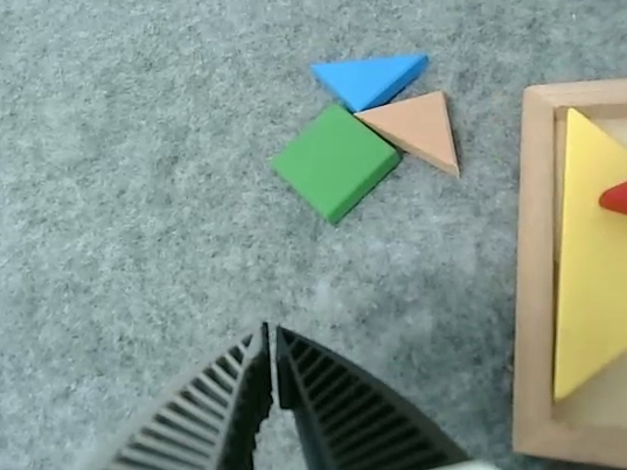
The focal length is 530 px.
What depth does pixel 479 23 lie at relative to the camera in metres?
0.21

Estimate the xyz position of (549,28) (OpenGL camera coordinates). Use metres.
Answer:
(0.089, 0.078, -0.200)

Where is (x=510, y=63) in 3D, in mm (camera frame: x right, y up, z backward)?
(74, 64, -199)

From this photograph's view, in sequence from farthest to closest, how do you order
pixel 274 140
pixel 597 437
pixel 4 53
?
pixel 4 53
pixel 274 140
pixel 597 437

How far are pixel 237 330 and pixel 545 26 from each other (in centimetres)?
16.2

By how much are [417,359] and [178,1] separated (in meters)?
0.21

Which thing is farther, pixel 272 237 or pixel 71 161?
pixel 71 161

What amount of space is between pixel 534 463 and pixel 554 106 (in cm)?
11.3

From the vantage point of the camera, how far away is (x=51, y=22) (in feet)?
0.97

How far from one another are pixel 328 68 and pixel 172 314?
0.12 m

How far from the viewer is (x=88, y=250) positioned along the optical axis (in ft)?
0.75

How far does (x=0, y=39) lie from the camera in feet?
1.00

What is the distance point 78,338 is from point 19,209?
0.256 ft

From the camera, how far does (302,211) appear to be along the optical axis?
0.663 feet

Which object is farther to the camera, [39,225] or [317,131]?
[39,225]

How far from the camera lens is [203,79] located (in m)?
0.24

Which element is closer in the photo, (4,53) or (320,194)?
(320,194)

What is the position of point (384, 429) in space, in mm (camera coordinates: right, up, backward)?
(12, -34, -90)

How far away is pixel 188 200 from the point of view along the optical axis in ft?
0.72

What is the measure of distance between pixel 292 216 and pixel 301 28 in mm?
92

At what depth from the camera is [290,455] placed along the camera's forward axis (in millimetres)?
170

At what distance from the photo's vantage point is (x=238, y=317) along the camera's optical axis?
0.636ft

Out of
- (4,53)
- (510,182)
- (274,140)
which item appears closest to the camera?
(510,182)
